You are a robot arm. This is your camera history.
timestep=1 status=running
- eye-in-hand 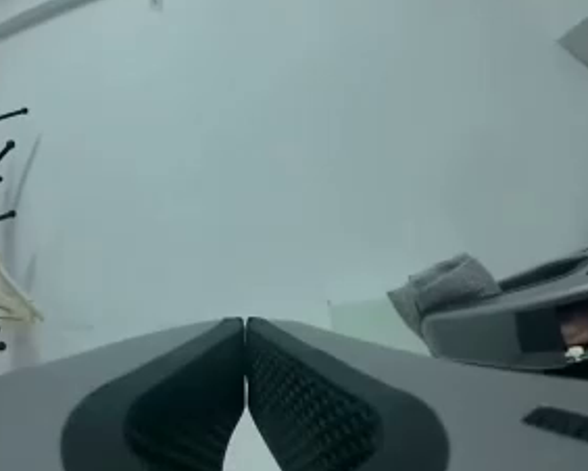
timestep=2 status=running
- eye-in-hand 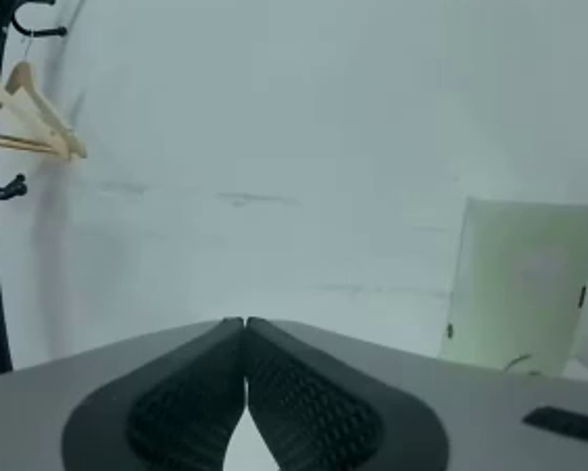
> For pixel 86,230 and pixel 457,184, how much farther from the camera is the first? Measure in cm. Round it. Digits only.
11
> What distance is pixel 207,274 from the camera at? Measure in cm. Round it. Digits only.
61
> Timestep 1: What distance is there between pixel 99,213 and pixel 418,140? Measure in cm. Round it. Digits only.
85
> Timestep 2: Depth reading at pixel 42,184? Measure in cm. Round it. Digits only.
64
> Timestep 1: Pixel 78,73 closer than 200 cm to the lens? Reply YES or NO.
YES
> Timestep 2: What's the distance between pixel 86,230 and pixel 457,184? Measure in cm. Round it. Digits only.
77
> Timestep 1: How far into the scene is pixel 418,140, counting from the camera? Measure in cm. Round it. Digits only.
74
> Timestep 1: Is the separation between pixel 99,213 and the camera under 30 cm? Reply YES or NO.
NO
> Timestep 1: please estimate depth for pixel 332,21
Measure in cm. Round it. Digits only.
74
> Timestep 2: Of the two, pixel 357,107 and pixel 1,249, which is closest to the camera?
pixel 357,107
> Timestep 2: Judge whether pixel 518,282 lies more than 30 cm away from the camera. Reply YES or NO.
YES
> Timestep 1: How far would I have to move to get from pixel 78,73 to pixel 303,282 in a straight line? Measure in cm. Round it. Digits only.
91
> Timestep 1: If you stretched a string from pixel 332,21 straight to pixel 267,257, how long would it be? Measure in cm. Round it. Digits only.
65
